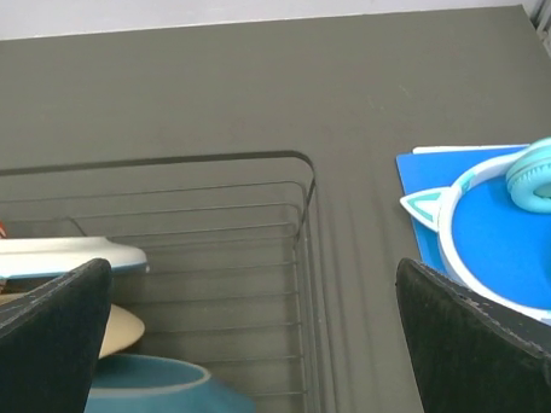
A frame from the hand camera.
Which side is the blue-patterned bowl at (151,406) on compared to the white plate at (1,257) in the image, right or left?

Right.

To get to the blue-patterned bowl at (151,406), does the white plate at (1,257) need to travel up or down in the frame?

Down.

